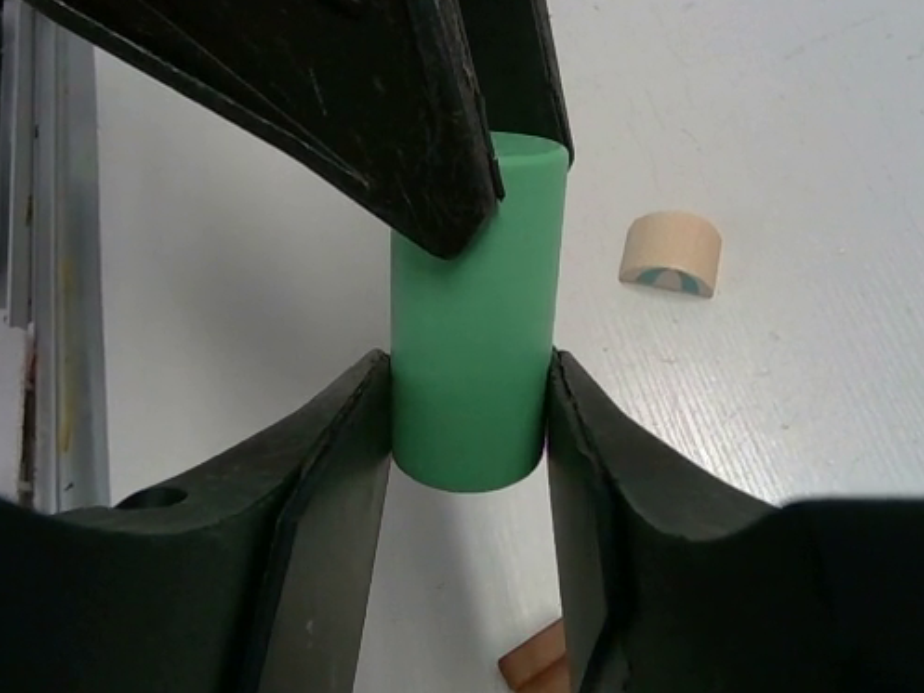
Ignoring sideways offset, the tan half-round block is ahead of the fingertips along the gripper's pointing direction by 13.4 centimetres.
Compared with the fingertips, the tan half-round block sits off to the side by 8.1 centimetres to the right.
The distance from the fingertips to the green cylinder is 2.9 centimetres.
